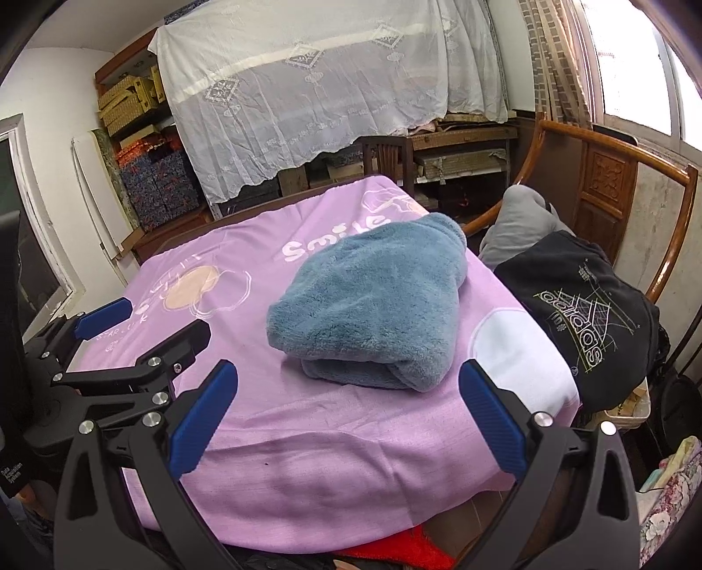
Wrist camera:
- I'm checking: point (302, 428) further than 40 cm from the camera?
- No.
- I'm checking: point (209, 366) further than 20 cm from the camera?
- Yes.
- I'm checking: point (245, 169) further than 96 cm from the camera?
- Yes.
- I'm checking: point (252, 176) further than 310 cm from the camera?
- No.
